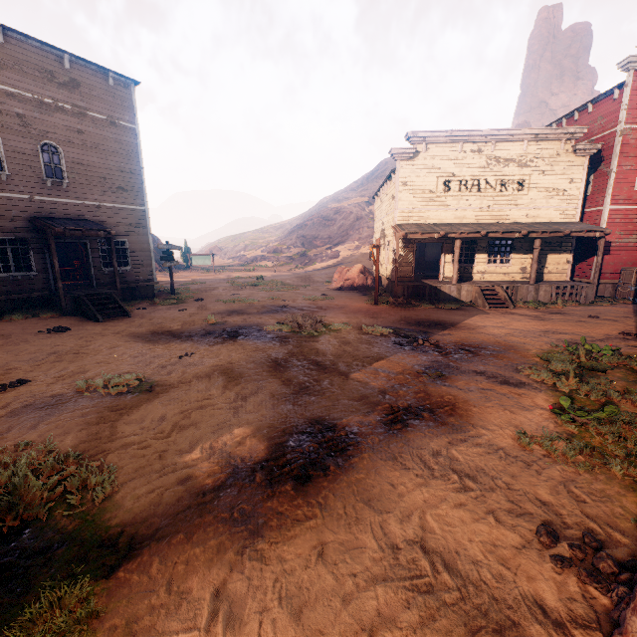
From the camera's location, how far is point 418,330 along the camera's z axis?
11.5 m

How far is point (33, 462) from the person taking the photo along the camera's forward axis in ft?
14.6

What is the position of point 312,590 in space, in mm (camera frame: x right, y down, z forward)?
(-57, 2397, 2805)

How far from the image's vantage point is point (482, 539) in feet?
10.7

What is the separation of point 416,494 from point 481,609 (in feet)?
4.16

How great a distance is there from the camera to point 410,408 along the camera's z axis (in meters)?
5.97

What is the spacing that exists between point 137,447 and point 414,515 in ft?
13.2

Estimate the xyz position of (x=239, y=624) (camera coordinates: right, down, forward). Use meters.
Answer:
(-0.64, 2.46, 2.56)

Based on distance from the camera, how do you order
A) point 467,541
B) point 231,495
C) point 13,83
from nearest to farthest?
point 467,541
point 231,495
point 13,83

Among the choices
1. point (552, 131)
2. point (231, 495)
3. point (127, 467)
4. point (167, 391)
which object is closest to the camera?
point (231, 495)

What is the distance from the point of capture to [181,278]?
102 feet

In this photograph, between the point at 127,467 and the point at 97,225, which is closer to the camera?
the point at 127,467

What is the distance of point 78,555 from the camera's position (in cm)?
314

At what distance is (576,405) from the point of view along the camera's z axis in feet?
19.5

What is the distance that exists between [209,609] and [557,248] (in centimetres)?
2206

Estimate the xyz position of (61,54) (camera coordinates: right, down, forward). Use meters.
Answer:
(-11.04, -11.34, 13.66)

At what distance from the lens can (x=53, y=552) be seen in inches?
125

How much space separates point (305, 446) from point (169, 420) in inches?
98.6

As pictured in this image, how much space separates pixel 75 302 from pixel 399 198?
1674cm

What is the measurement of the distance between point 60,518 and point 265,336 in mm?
7210

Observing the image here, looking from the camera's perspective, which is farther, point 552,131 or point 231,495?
point 552,131

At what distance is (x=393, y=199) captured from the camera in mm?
18516

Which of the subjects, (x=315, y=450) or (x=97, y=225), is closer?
(x=315, y=450)
